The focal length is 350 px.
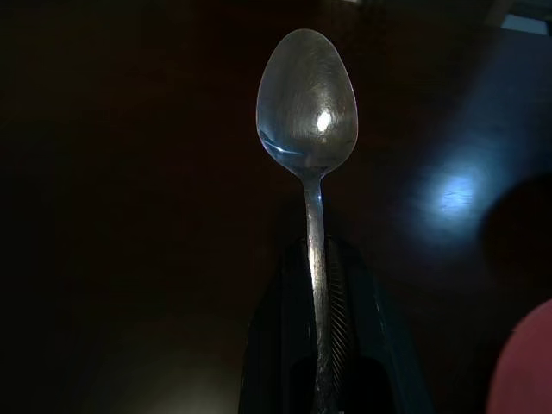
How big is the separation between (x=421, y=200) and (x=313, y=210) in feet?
0.554

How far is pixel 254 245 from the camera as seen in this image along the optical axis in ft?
0.704

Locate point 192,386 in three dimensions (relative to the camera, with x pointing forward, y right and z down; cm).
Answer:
(16.9, -3.9, 8.9)

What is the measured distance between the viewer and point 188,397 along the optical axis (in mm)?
166

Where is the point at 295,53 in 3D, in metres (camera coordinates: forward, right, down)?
(0.127, 0.008, -0.053)

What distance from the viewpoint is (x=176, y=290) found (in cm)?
19.6

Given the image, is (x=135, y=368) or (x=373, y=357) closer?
(x=373, y=357)

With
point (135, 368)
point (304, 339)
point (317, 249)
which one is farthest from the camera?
point (135, 368)

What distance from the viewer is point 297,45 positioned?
0.424 feet

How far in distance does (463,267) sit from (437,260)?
16 millimetres

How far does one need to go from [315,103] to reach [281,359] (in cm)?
8.6

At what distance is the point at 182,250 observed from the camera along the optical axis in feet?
0.690

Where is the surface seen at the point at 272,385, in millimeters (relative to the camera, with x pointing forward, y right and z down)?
(66, 0, 34)

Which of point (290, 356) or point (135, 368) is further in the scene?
point (135, 368)

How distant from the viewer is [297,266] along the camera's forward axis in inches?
3.37

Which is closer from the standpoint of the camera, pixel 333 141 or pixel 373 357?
pixel 373 357

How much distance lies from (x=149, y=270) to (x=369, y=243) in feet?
0.443

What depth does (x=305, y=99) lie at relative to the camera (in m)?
0.123

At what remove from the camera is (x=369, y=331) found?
0.071 meters

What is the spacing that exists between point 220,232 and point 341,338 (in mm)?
156

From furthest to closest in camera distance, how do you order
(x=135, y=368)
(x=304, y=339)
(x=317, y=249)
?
(x=135, y=368), (x=317, y=249), (x=304, y=339)

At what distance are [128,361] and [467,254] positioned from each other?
8.17 inches

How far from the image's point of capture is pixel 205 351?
17.8 cm
